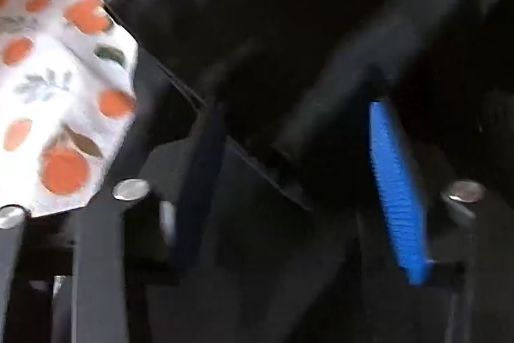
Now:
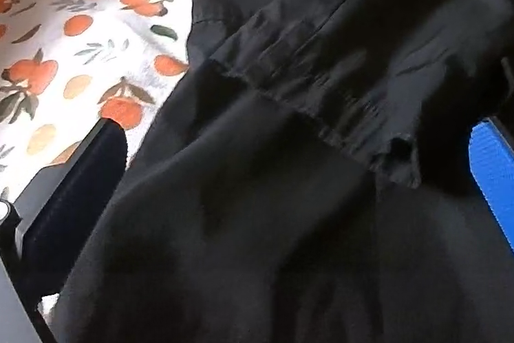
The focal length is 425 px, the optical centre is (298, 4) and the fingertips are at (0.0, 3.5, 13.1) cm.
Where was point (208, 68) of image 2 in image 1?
[164, 95]
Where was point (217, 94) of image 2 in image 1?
[175, 128]
